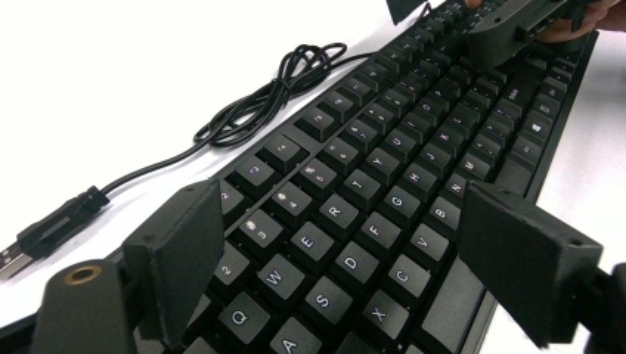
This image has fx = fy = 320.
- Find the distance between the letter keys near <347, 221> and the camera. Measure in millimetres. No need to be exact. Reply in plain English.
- Maybe 138 millimetres.
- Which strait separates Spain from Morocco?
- The Strait of Gibraltar separates Spain from Morocco.
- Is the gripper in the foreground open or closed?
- The gripper is open, with its two jaws held apart.
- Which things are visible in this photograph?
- The photograph shows a black keyboard, a bundled black cable with a USB plug, black gripper jaws, part of a hand and a black device at the upper right, on a white surface.
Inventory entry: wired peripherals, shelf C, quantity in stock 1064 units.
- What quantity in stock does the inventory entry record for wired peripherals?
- The inventory entry records 1064 units in stock.
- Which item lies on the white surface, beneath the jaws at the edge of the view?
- A black keyboard.
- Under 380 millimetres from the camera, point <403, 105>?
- Yes.
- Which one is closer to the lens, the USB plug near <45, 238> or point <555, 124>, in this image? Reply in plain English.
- The USB plug near <45, 238>, it seems.
